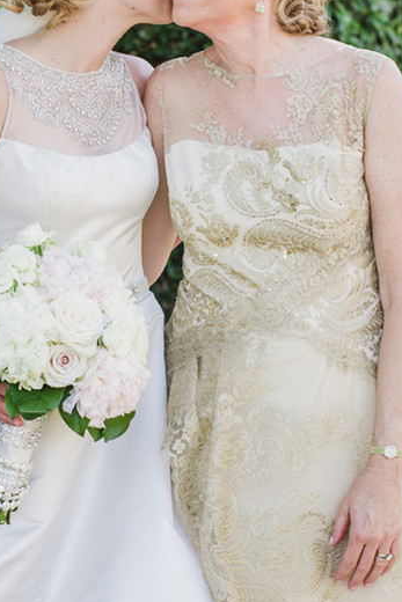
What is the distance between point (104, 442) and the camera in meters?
2.43

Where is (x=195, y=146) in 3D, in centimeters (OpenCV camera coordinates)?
(-1, -35, 252)

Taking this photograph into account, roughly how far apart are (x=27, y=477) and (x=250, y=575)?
20.4 inches

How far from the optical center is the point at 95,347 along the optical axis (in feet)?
6.91

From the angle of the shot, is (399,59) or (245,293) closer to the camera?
(245,293)

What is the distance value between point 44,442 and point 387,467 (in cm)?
73

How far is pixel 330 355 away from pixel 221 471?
0.34 m

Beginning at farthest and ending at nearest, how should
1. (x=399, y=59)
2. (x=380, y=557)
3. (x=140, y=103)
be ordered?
(x=399, y=59) > (x=140, y=103) > (x=380, y=557)

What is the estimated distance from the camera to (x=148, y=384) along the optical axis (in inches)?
101

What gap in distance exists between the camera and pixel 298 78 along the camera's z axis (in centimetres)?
247

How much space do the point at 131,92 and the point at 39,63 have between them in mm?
257

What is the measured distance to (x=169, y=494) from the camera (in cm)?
242

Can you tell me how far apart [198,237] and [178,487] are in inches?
21.6

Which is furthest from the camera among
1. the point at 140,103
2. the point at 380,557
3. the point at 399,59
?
the point at 399,59

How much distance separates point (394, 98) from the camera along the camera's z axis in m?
2.38

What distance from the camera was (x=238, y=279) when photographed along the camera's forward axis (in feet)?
8.10

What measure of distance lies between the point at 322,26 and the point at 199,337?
2.57 ft

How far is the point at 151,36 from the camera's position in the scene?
657 cm

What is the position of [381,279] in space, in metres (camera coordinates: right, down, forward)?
(0.39, -0.05, 2.43)

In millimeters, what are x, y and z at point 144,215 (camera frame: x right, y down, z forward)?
(-143, -214, 2802)

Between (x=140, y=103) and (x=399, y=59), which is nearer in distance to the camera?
(x=140, y=103)

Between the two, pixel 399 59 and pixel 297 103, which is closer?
pixel 297 103

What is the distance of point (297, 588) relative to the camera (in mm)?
2392
